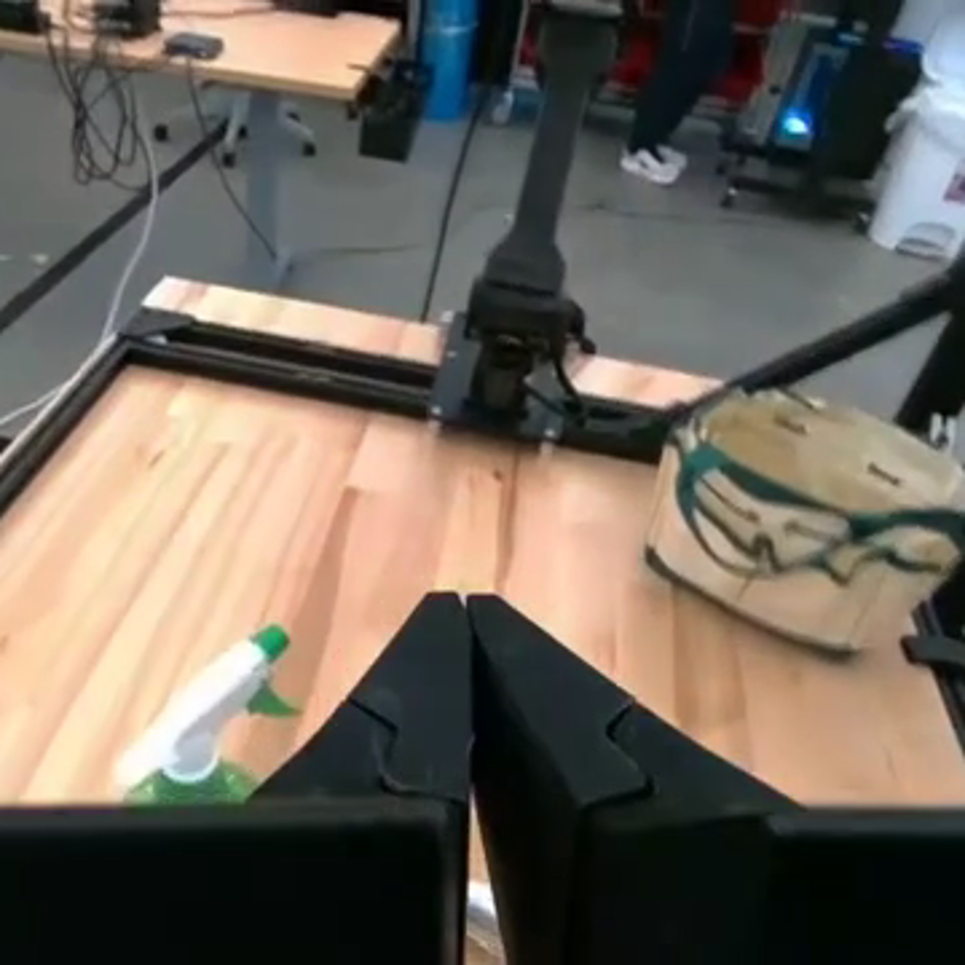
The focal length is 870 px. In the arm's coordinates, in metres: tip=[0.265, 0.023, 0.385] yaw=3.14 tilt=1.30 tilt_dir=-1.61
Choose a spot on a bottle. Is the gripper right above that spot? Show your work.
Bottle: pixel (205, 725)
Going straight down, the gripper lands: below the picture
Error right in the picture ≈ -0.064 m
Error up in the picture ≈ 0.177 m
Picture right, in the arm's axes = (cos(yaw), sin(yaw)) = (cos(3.14), sin(3.14)) = (-1.000, 0.002)
Picture up, in the arm's axes = (-sin(yaw), cos(yaw)) = (-0.002, -1.000)
Move = error right × picture right + error up × picture up = -0.064 × (-1.000, 0.002) + 0.177 × (-0.002, -1.000) = (0.064, -0.177) m
Goal = tip + move = (0.265, 0.023) + (0.064, -0.177) = (0.329, -0.154) m
Length of the move = √(0.064² + (-0.177)²) = 0.188 m
Lined up (within 0.02 m)? 0.188 ≥ 0.02, so no
